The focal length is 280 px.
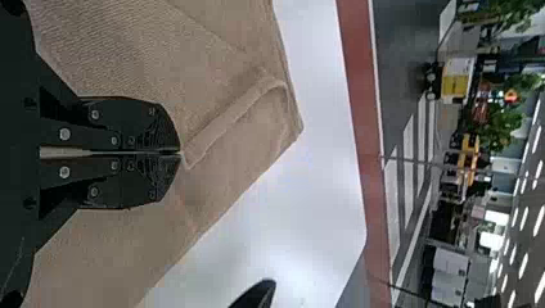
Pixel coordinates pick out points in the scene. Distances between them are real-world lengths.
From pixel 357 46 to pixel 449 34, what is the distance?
16.733 feet

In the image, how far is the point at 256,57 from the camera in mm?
337

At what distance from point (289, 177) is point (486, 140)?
10367 millimetres

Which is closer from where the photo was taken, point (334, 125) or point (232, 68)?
point (232, 68)

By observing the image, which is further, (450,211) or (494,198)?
(494,198)

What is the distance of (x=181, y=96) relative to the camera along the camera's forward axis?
0.871 ft

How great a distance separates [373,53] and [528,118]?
13280 mm

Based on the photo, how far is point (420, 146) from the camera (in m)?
5.393

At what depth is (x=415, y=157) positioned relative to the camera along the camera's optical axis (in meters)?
5.123

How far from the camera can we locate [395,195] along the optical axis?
167.97 inches

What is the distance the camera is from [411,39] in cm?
404.3

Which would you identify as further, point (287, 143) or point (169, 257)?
point (287, 143)

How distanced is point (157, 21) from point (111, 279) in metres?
0.226

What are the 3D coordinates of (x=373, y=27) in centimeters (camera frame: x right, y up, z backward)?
(103.5, 128.9, -284.2)

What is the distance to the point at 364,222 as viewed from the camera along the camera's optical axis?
0.769m

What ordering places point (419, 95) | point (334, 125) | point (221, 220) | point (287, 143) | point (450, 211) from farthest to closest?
point (450, 211)
point (419, 95)
point (334, 125)
point (287, 143)
point (221, 220)

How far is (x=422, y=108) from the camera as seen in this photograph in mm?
5094

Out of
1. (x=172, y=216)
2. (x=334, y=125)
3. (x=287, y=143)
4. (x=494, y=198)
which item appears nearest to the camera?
(x=172, y=216)

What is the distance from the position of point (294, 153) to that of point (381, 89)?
3185mm

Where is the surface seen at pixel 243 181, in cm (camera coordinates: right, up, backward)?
(-3.6, -3.6, -34.8)

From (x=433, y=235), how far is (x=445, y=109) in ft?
12.275

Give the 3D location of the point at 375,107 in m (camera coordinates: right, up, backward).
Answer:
(1.192, 0.528, -3.207)

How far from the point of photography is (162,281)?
284 millimetres
